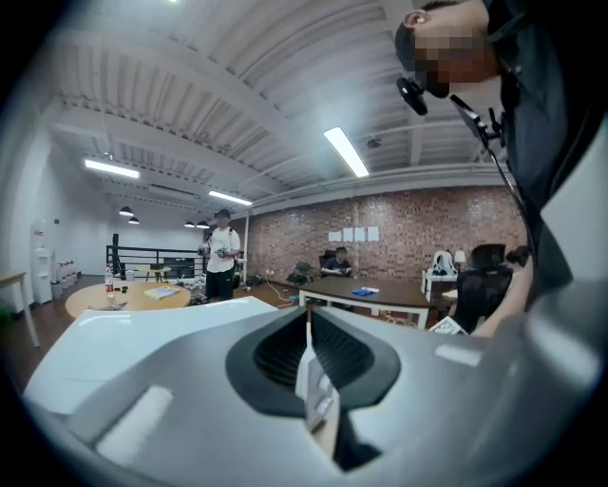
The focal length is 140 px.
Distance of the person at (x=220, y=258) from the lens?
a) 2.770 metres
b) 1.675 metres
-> b)
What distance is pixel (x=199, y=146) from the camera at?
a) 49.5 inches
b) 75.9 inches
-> b)
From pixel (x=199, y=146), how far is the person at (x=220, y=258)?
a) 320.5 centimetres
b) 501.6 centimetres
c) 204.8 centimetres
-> c)
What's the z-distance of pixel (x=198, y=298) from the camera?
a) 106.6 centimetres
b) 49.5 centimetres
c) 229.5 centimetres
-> c)
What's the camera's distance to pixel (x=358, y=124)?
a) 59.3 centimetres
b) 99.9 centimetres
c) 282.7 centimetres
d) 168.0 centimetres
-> d)
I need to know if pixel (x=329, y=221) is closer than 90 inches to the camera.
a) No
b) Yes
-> a)
